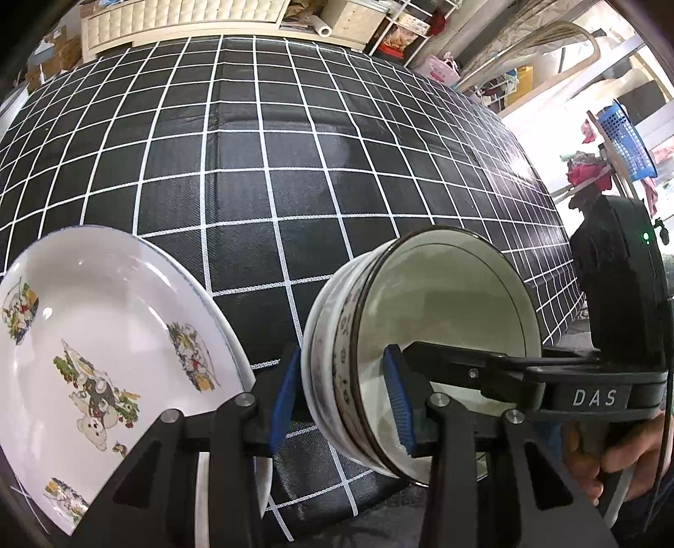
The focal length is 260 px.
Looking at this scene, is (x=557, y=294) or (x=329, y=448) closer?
(x=329, y=448)

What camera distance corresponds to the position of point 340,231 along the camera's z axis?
18.5 cm

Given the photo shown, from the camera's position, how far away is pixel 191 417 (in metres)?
0.068

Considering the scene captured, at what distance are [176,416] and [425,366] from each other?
113 millimetres

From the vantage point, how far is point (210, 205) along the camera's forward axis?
0.492 feet

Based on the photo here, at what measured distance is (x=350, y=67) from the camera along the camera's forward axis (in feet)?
0.917

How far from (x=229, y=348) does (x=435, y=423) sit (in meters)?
0.080

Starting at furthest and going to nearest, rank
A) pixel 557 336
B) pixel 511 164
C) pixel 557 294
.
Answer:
pixel 511 164
pixel 557 294
pixel 557 336

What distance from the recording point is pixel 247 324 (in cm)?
14.0

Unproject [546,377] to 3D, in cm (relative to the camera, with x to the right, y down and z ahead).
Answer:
(7.7, 3.5, 6.8)

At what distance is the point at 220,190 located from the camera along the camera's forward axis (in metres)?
0.155

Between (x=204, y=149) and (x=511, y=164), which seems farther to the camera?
(x=511, y=164)

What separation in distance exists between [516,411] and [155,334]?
5.93 inches

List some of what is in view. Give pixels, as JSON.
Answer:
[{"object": "cartoon-printed plate", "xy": [105, 337]}]

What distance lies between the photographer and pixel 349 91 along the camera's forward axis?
0.827 ft

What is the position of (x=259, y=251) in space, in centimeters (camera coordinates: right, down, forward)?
(-5.1, -2.0, 15.6)

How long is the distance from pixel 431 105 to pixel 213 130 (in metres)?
0.349

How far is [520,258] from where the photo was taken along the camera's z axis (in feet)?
0.971
